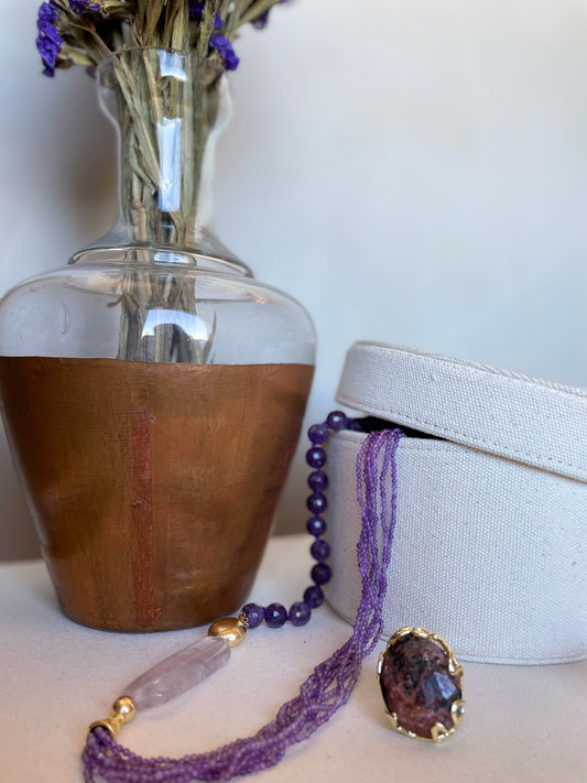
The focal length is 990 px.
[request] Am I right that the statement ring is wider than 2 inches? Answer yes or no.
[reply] no
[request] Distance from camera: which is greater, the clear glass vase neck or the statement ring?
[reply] clear glass vase neck
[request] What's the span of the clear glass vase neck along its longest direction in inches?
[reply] 3.0
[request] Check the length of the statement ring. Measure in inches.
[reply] 1.3
